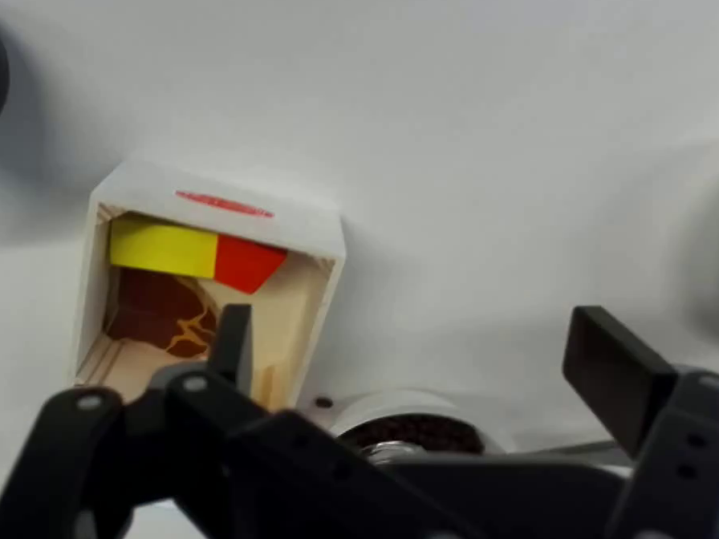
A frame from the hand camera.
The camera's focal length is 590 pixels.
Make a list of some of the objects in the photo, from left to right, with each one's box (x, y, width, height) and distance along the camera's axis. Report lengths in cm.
1. white wooden box: [68, 162, 278, 248]; 38.6 cm
2. yellow and red block: [109, 214, 177, 80]; 32.5 cm
3. white bowl: [330, 390, 186, 65]; 42.3 cm

